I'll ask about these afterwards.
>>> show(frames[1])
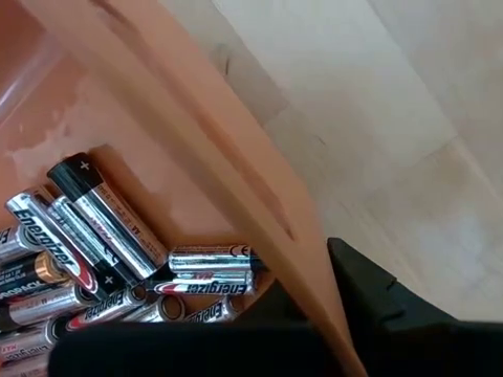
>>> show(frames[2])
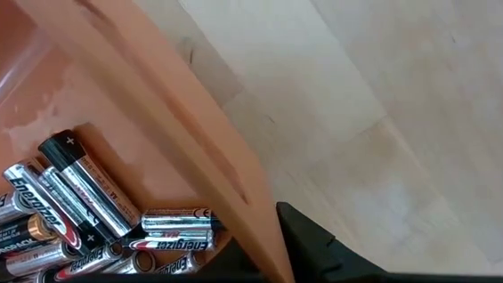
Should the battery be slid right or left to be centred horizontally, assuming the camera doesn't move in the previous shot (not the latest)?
right
